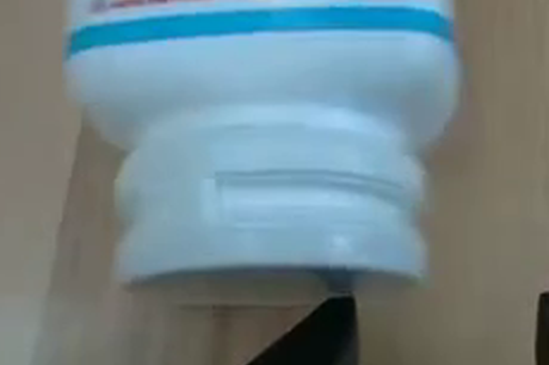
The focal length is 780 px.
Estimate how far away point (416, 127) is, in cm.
9.4
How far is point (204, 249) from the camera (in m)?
0.08
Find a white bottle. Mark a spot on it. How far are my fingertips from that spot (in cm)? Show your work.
Where the fingertips would meet: at (446, 332), depth: about 11.0 cm
White bottle: at (263, 58), depth: about 8.7 cm
Ahead = object depth - fingertip depth = 8.7 - 11.0 = -2.3 cm
Right of the fingertips: about -2.3 cm
Down from the fingertips: about -3.5 cm
Distance = sqrt(ahead^2 + right^2 + down^2) = sqrt((-2.3)^2 + (-2.3)^2 + (-3.5)^2) = 4.8 cm
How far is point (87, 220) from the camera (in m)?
0.12
